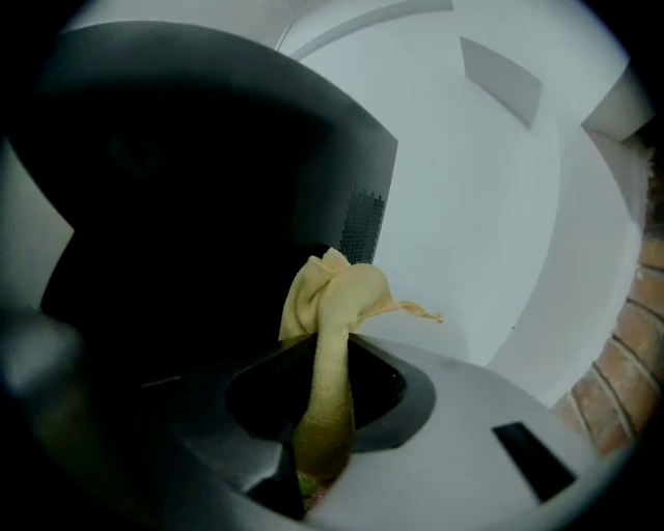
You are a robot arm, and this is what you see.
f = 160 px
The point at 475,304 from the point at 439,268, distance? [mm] 130 mm
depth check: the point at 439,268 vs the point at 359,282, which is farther The point at 439,268
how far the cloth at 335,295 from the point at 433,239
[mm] 369 mm
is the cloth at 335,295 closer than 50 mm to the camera No
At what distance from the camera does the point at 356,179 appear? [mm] 116 mm
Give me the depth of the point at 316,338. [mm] 98 mm
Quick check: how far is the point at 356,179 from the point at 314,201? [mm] 45 mm
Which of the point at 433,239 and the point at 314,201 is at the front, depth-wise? The point at 314,201
